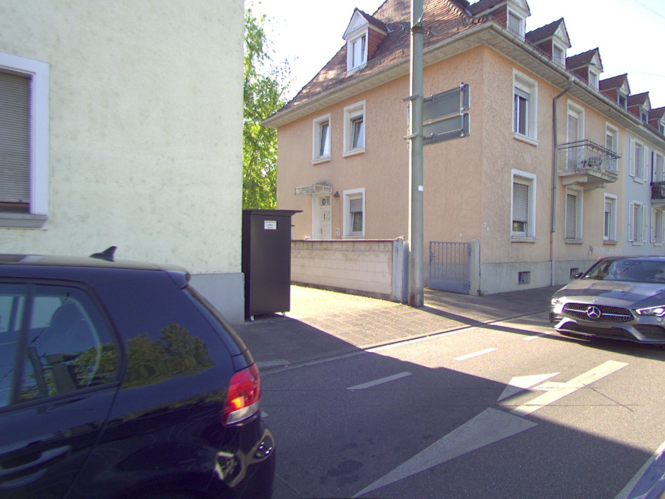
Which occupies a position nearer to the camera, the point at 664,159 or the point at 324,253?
the point at 324,253

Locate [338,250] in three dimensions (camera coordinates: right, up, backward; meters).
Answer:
(0.17, -0.04, -11.79)

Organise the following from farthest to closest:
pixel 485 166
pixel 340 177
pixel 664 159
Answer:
pixel 664 159 > pixel 340 177 > pixel 485 166

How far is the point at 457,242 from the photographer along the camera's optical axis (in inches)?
500

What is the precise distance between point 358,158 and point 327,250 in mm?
5424

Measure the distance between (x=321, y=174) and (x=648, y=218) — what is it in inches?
711

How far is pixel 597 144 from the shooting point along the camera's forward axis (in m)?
17.4

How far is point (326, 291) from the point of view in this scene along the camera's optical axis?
11560 mm

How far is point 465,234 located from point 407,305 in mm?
4205

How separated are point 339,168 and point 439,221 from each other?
18.1 feet

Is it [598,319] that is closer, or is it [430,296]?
[598,319]

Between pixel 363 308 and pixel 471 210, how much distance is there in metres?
5.48

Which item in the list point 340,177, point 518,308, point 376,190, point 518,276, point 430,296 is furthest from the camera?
point 340,177

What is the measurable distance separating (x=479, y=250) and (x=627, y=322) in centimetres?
595

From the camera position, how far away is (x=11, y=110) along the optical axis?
5.43 metres

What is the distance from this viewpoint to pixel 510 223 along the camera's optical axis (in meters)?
12.9

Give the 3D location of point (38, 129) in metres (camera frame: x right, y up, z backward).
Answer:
(-3.81, 1.49, -5.46)

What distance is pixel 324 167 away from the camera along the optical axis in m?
17.9

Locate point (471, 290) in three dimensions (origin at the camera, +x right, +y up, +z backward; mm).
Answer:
(4064, -1141, -11936)

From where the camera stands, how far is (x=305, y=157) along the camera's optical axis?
19072mm

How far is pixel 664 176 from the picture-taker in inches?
956

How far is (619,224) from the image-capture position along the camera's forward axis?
19.2 metres

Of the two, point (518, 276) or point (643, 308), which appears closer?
point (643, 308)
